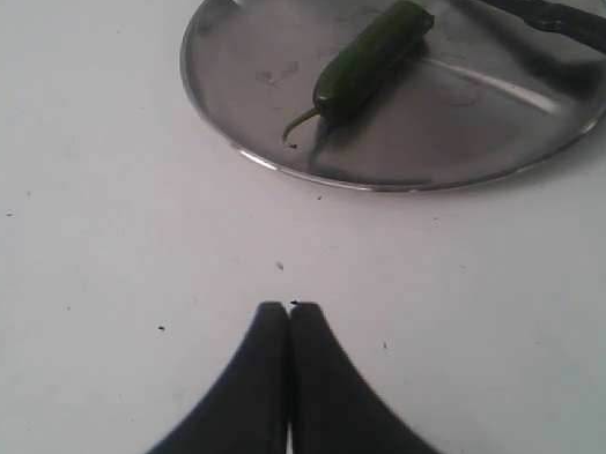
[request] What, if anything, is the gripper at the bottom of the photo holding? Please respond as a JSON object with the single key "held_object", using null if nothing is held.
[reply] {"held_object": null}
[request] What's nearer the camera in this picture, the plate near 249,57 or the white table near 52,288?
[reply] The white table is closer.
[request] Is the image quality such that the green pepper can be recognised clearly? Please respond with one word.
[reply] Yes
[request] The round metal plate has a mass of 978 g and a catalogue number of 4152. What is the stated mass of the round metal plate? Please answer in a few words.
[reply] 978 g
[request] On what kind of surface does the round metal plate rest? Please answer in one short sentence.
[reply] The plate rests on a white surface with scattered dark specks.
